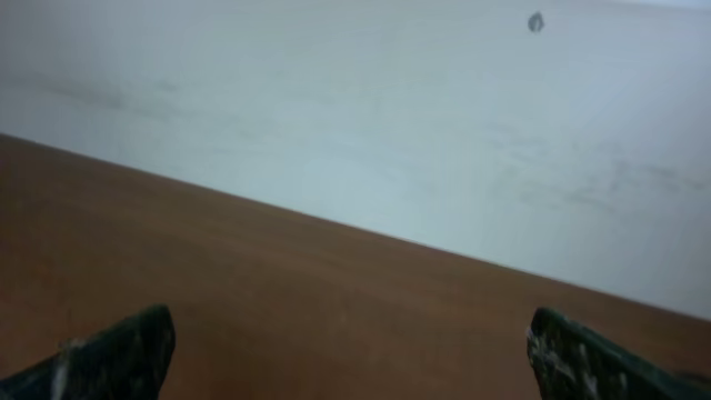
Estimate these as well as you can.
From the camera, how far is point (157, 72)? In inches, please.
That's 23.3 in.
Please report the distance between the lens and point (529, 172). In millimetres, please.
It's about 489 mm away.
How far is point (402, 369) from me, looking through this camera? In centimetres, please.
36.6 cm.
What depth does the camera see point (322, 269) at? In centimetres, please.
Around 49.5 cm.
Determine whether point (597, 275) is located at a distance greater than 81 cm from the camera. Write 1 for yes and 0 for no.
0
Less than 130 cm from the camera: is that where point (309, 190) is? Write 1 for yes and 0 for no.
1
